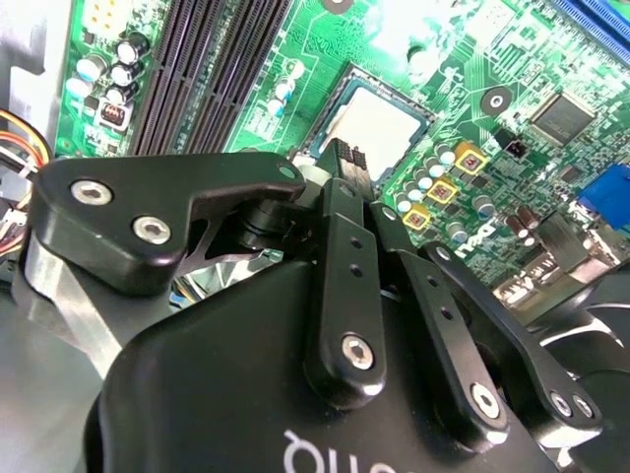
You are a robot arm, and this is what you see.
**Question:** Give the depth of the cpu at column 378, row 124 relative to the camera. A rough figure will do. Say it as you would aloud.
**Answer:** One hundred fifty-eight millimetres

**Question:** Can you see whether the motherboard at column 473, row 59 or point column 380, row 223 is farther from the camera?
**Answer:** The motherboard at column 473, row 59

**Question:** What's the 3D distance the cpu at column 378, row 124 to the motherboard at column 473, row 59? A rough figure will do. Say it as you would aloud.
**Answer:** Forty-two millimetres

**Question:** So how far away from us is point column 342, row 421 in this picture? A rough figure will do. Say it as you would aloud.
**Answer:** Sixty-two millimetres

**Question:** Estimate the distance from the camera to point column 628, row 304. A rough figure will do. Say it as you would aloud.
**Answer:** One hundred forty-three millimetres

